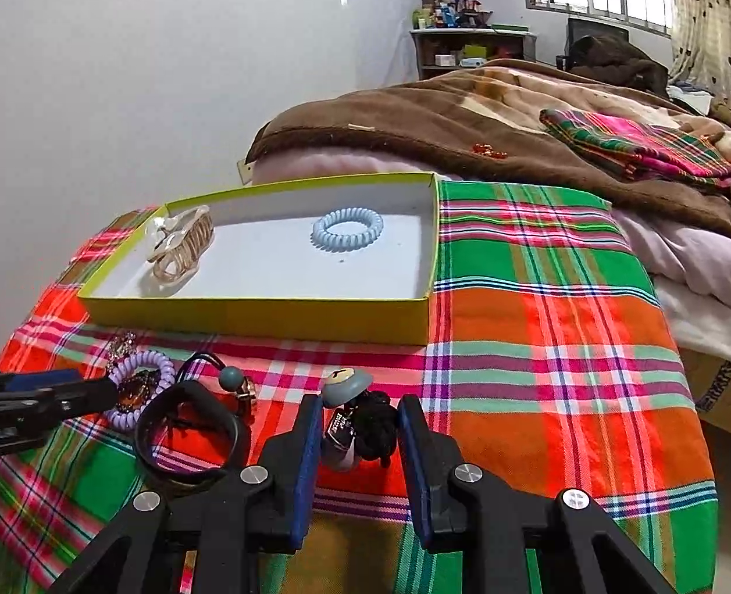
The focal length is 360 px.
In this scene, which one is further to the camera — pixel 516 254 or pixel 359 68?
pixel 359 68

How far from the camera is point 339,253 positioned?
257mm

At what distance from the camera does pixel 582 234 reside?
0.804 ft

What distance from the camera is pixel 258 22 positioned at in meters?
0.99

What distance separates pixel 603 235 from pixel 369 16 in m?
1.87

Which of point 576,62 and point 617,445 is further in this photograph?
point 576,62

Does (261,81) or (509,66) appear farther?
(509,66)

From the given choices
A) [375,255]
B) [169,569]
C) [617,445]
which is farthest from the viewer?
[375,255]

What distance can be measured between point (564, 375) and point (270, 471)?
14.6 centimetres

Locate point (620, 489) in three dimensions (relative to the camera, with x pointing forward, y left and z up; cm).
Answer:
(10.7, -10.9, -7.9)

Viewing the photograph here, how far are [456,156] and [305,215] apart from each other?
0.23 meters

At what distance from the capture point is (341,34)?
4.413 feet

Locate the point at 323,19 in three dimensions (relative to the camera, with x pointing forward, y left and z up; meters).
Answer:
(1.226, 0.176, 1.234)

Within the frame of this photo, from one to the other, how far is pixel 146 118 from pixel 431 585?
1.16m

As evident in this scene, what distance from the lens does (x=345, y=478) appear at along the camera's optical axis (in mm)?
136

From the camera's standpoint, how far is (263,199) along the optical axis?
31.2cm

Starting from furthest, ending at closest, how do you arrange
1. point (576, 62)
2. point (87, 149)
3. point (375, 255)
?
point (576, 62)
point (87, 149)
point (375, 255)

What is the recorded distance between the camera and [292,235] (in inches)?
11.31

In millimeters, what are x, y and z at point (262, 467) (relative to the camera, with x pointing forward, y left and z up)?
(77, 25, -41)

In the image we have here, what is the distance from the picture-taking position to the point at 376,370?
0.18 metres

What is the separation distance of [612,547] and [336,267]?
8.81 inches

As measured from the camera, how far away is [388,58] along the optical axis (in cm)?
169.1

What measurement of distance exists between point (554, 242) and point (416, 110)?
0.39 metres
